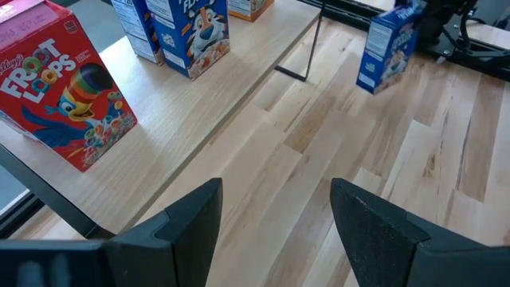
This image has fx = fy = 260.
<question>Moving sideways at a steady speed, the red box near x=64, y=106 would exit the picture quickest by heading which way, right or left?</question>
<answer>left</answer>
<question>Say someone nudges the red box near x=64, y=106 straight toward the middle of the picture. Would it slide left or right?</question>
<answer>right</answer>
